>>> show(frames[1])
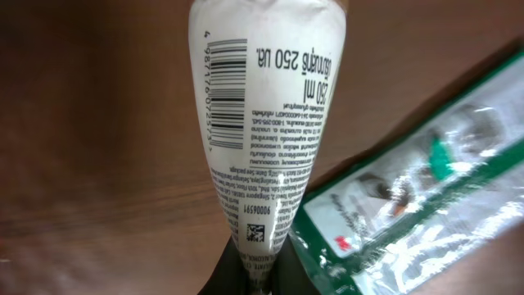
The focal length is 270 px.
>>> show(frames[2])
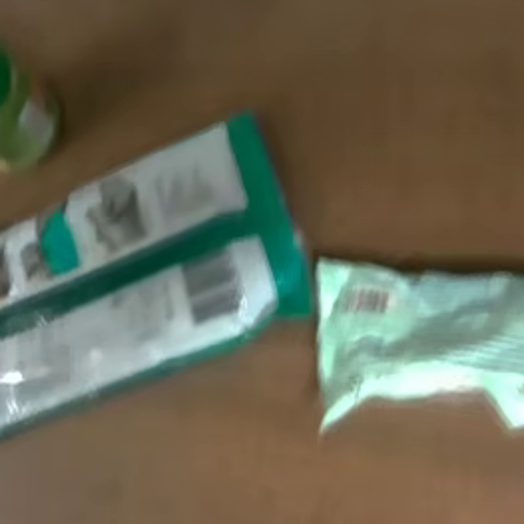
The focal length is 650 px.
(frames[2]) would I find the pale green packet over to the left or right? right
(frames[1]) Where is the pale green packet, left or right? right
